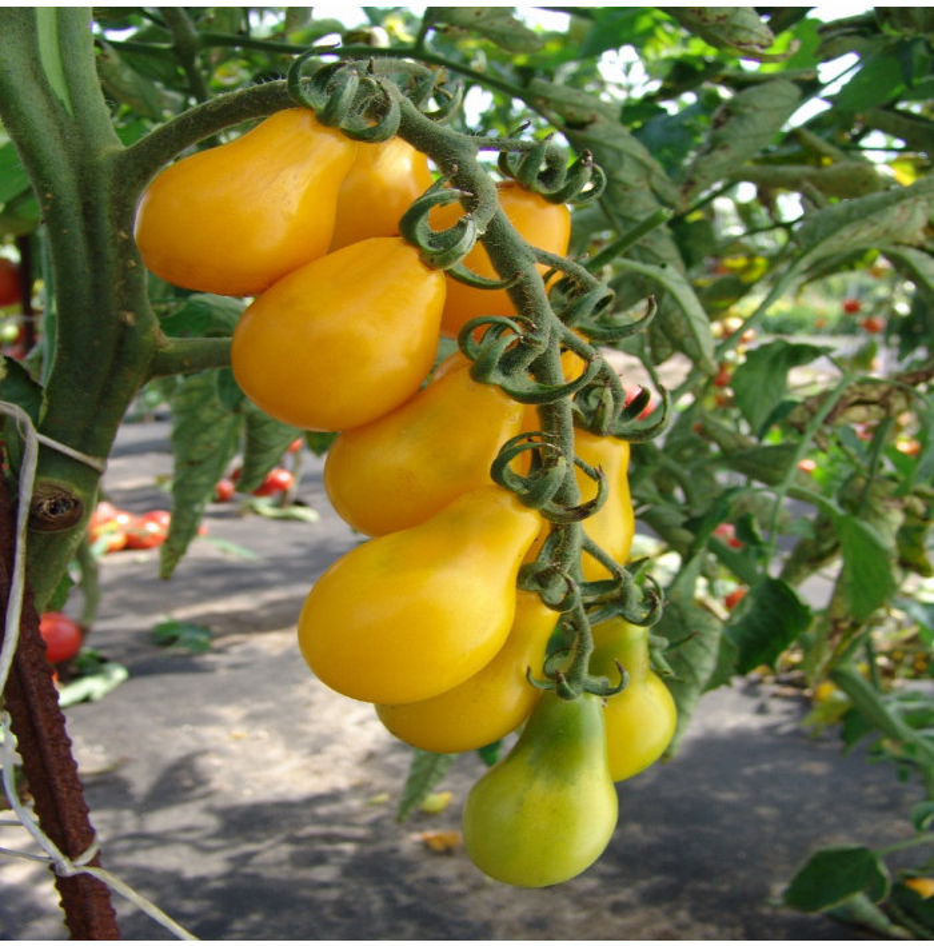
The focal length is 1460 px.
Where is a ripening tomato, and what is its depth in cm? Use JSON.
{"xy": [419, 601], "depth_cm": 23.6}
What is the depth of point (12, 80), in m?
0.26
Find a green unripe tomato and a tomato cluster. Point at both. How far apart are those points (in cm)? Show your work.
Green unripe tomato: pixel (545, 798), depth ≈ 25.4 cm
Tomato cluster: pixel (419, 478), depth ≈ 24.9 cm
Difference across the image ≈ 6.0 cm
Depth difference = 25.4 - 24.9 = 0.5 cm
Straight-line distance = √(difference across the image² + depth difference²) = √(6.0² + 0.5²) = 6.0 cm
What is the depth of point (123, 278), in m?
0.28
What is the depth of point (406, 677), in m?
0.24
